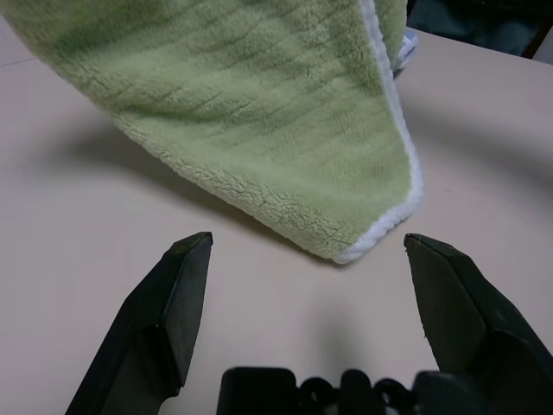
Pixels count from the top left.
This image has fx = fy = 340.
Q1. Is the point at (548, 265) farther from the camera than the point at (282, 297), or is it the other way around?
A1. the point at (548, 265)

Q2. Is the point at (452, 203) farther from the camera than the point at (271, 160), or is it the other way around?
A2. the point at (452, 203)

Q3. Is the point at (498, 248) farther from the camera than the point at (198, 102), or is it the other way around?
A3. the point at (498, 248)

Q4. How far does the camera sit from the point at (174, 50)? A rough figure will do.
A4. 180 millimeters

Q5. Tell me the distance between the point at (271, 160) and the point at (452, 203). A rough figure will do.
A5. 153 millimeters

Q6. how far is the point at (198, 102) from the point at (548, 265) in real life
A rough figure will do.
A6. 251 millimeters

